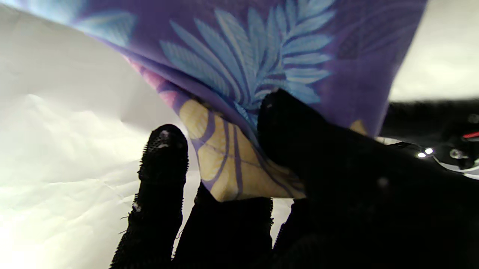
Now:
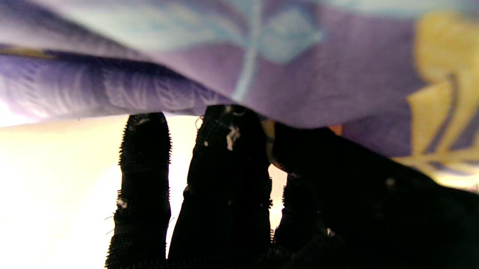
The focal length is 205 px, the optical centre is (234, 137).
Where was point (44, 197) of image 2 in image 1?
out of view
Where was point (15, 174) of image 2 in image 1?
out of view
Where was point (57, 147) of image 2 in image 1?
out of view
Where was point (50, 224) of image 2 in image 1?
out of view
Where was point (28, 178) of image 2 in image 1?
out of view
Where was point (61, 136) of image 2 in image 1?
out of view
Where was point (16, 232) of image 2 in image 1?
out of view
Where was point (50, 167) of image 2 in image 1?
out of view
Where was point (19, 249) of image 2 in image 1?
out of view
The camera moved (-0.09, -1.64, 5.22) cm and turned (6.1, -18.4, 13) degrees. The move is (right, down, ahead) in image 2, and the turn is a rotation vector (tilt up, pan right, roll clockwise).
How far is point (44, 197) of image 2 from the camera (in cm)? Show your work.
Match in image 1: out of view, so can't triangulate
Depth by eye ≈ 46.5 cm
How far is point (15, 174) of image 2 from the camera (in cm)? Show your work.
Match in image 1: out of view, so can't triangulate
Depth by eye ≈ 45.5 cm
